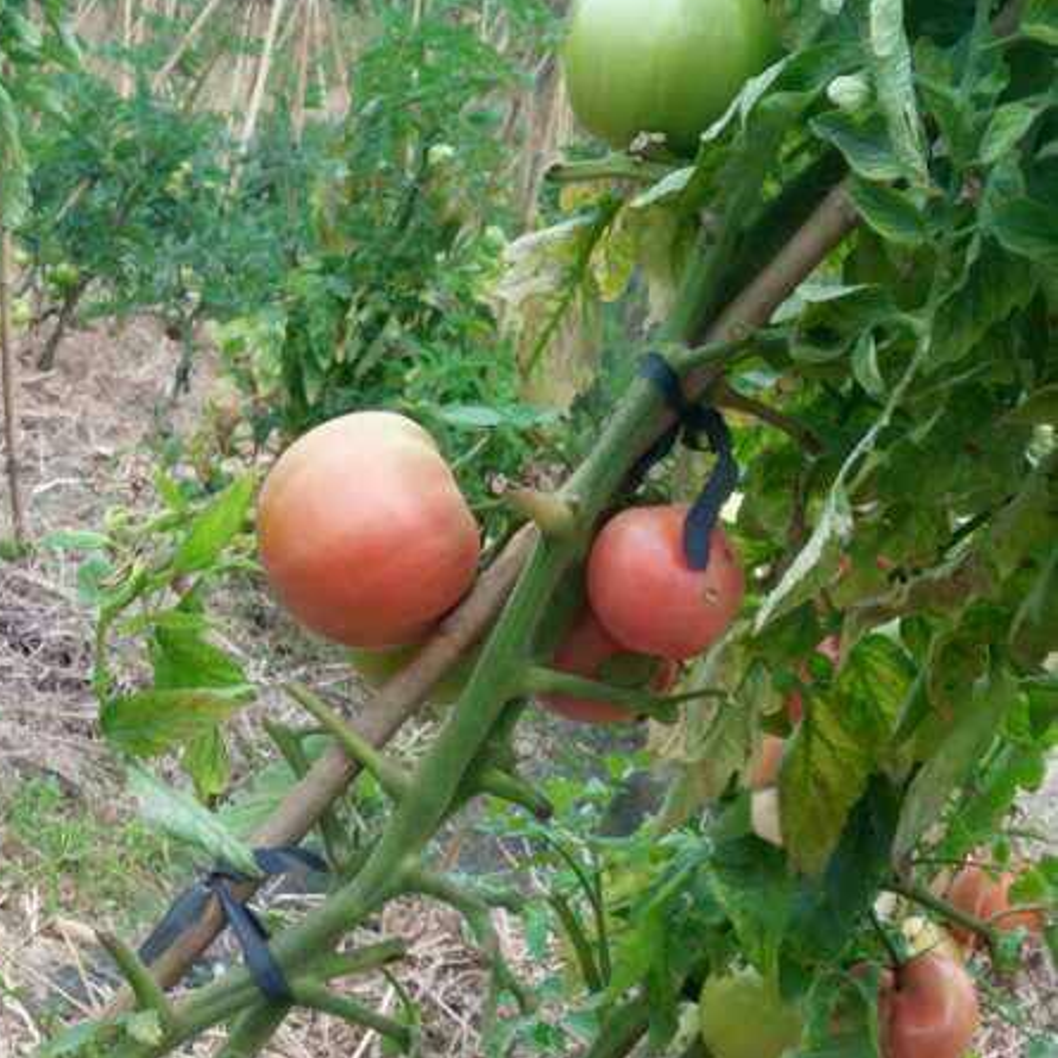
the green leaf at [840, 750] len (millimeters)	98
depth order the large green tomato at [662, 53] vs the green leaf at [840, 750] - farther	green leaf
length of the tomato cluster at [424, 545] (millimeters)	167
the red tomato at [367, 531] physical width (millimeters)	80
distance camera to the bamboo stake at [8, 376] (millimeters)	3312
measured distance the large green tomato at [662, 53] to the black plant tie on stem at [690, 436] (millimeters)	141
